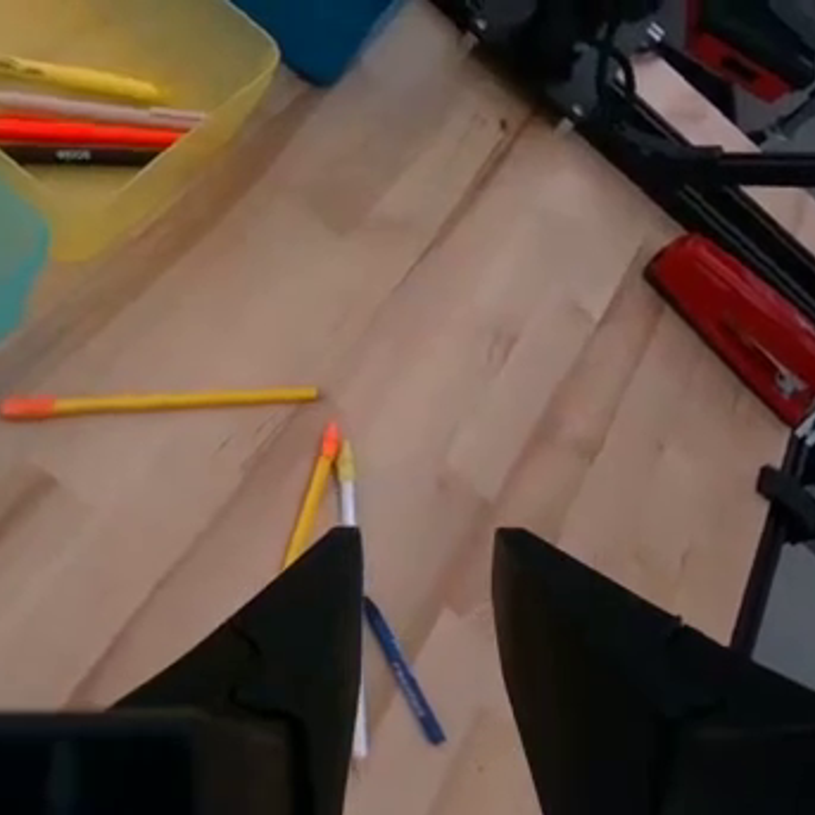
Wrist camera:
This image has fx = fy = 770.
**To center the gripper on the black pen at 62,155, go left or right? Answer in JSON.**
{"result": "left"}

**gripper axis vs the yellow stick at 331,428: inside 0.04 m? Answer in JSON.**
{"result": false}

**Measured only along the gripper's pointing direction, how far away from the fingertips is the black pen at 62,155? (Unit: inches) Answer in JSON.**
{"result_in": 14.8}

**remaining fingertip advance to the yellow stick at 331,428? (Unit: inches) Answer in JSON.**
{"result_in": 13.2}

